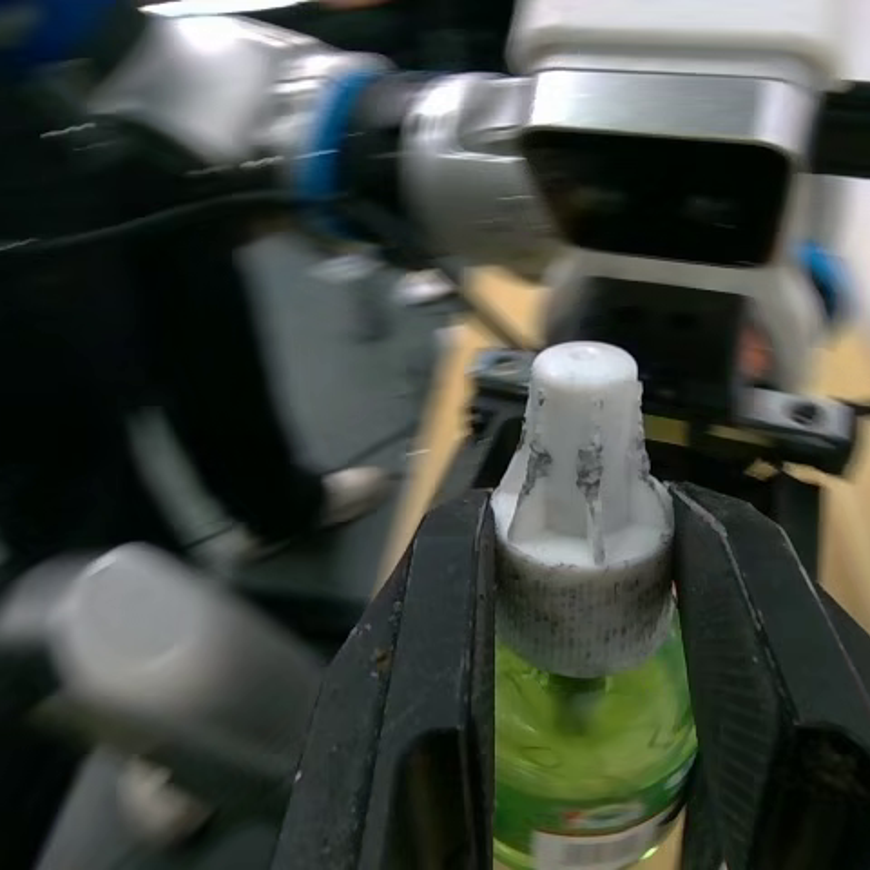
From the viewpoint of this photo, the green bottle at pixel column 591, row 702 is 10 cm away.
Measured across, the white cap comes to 2 cm.
The longest visible dimension of the white cap is 4 cm.
The distance between the lens and the white cap is 9 cm.
